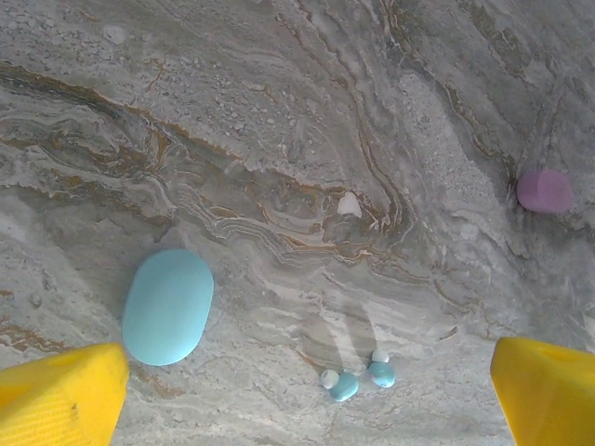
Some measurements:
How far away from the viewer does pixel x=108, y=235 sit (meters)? About 0.195 metres
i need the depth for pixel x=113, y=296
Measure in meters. About 0.195 metres
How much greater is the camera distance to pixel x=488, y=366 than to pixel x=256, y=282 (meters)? About 0.103 metres
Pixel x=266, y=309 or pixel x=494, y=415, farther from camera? Pixel x=494, y=415
